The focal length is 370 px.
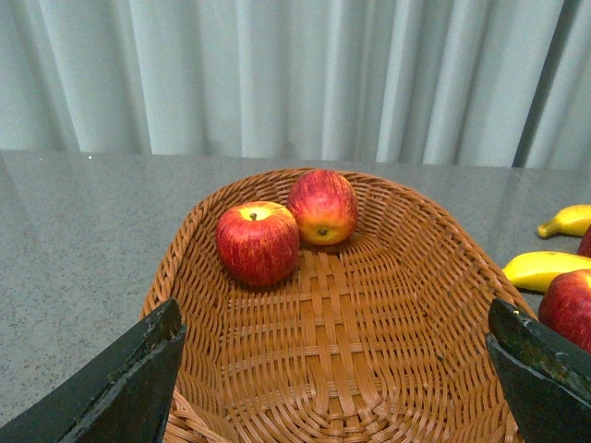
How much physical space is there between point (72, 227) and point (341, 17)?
46.9cm

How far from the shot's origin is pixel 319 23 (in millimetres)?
574

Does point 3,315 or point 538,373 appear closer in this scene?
point 538,373

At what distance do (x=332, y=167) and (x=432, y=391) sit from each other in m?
0.44

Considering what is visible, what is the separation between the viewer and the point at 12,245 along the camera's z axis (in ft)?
1.31

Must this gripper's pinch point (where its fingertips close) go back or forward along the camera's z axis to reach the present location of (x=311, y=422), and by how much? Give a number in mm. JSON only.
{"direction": "forward", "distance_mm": 119}

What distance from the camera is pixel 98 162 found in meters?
0.62

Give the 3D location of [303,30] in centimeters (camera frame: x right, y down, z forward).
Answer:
(1.3, -31.6, 59.1)

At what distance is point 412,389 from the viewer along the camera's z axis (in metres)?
0.24

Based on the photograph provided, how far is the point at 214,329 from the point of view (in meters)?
0.27

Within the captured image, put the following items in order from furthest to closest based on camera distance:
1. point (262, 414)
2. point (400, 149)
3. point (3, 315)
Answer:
point (400, 149) > point (3, 315) > point (262, 414)

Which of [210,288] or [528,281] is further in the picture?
[528,281]

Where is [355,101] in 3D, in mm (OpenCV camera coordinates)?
(103, -215, 628)

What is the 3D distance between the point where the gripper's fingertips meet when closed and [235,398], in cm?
16.3

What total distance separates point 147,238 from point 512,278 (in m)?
0.38

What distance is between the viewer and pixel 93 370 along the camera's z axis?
0.07 metres

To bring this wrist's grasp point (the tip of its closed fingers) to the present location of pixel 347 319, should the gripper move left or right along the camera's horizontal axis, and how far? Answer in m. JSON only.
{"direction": "right", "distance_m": 0.033}

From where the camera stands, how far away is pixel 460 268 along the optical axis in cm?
28.7

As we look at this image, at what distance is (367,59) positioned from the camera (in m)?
0.61

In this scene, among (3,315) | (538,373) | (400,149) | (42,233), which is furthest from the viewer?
(400,149)

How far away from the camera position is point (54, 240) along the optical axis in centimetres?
40.9

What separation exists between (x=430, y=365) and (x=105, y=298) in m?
0.28

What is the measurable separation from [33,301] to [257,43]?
1.502 ft

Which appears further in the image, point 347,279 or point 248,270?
point 347,279

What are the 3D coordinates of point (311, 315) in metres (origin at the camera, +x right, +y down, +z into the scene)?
(0.013, 0.071, 0.298)

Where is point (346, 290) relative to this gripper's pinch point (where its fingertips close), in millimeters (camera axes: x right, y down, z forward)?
(36, 34, 223)

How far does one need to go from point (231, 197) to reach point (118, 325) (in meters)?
0.16
